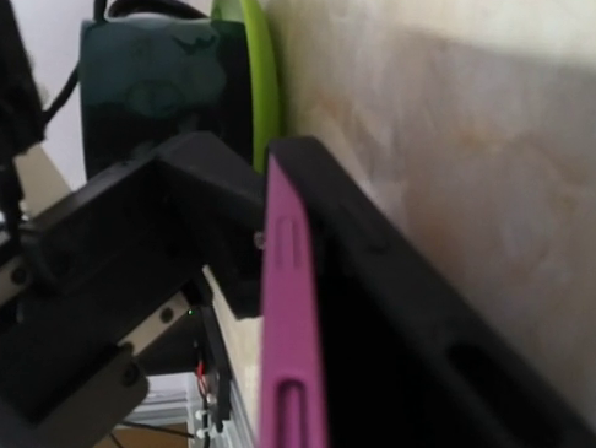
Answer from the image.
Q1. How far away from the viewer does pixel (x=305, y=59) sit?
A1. 24.3 centimetres

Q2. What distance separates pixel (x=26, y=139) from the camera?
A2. 16.8 centimetres

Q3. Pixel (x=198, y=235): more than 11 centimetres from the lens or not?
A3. Yes

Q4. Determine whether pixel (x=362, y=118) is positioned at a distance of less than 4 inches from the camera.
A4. No

